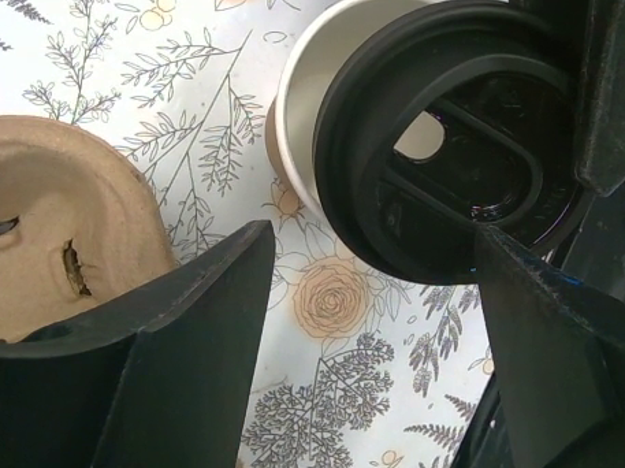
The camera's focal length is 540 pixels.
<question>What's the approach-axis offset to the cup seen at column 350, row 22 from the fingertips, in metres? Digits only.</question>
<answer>0.068</answer>
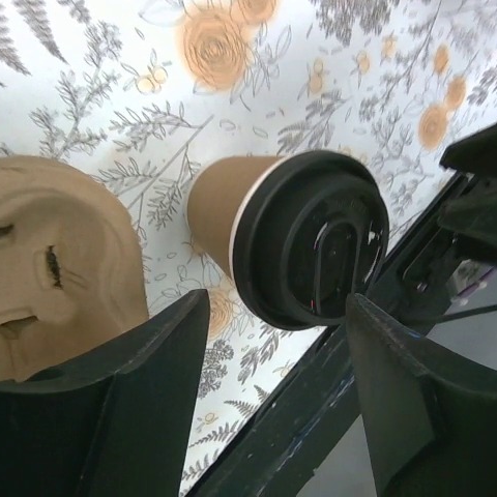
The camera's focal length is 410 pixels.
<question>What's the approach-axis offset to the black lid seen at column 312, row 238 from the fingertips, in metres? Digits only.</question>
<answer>0.034</answer>
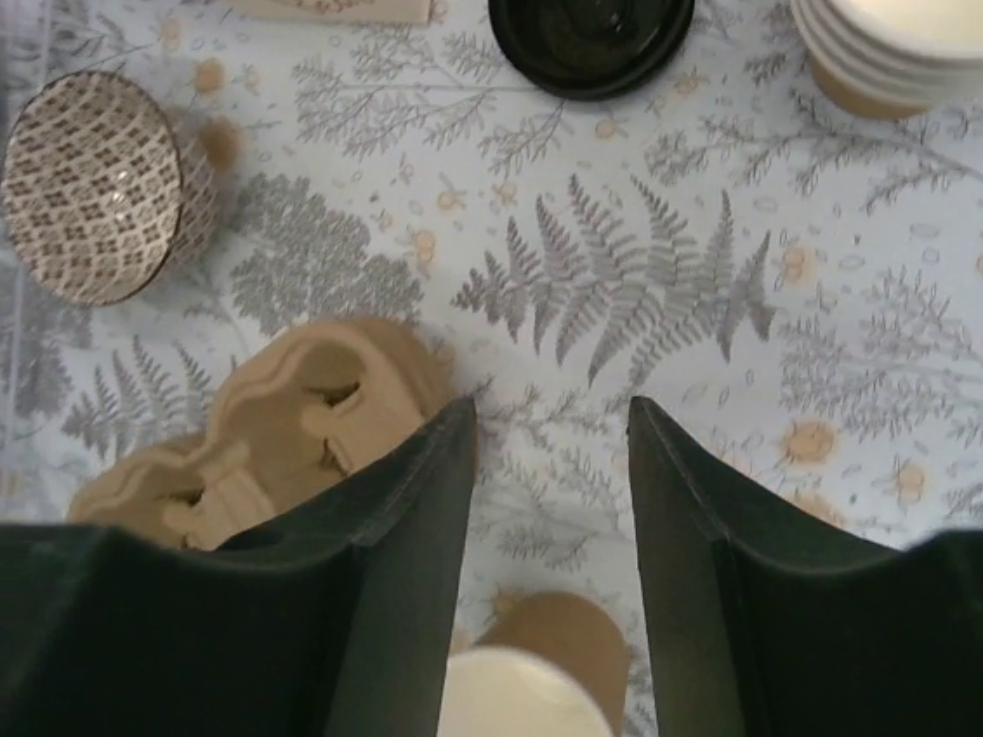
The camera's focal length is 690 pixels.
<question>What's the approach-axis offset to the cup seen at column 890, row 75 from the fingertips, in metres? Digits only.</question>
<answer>0.100</answer>
